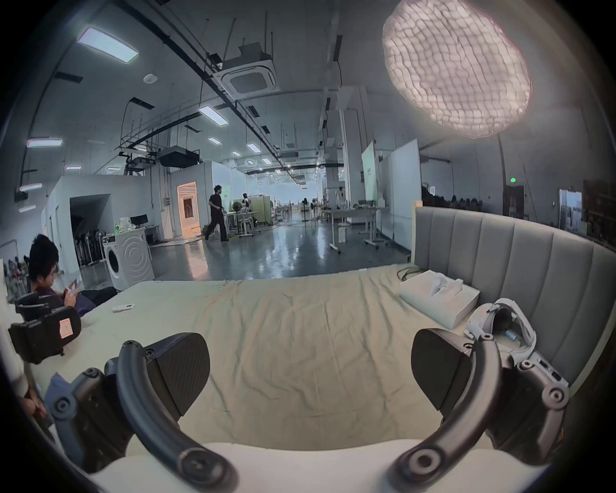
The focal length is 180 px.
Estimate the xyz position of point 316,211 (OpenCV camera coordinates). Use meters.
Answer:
(0.323, -1.339, 6.897)

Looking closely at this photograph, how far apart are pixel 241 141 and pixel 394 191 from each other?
6424 mm

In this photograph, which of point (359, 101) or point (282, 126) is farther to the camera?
point (282, 126)

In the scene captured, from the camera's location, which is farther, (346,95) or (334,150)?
(334,150)

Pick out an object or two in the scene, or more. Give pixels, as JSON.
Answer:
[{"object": "white headset", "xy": [500, 319]}]

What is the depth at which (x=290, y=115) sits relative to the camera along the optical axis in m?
6.02

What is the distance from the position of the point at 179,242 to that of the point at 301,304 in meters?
6.44

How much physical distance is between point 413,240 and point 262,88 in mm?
3785

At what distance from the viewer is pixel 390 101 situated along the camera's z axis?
5.03 meters

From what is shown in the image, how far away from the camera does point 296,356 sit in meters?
0.45

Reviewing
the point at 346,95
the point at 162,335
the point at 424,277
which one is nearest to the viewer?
the point at 162,335

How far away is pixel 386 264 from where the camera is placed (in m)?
2.42

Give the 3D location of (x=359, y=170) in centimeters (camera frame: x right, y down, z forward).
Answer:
(169.5, -251.8, 554.5)

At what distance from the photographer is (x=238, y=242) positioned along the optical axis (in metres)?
4.83

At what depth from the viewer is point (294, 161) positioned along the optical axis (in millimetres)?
7168

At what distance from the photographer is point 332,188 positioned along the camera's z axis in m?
6.91

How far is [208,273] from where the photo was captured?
106.06 inches

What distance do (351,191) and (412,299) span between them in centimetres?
555.9
